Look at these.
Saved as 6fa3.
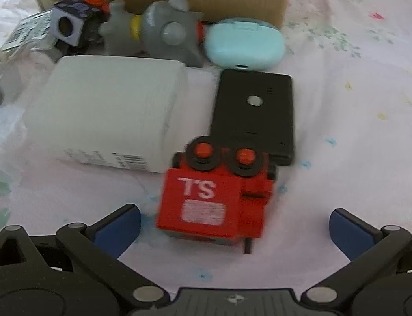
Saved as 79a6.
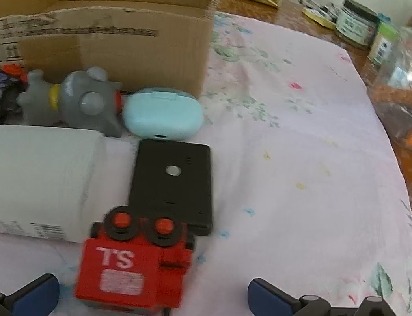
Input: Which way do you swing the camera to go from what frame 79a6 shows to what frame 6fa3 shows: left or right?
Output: left
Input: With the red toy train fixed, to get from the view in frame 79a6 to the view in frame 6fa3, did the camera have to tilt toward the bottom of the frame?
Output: yes
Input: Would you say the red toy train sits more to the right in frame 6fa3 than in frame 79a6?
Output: yes
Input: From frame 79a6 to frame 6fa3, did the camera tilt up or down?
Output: down
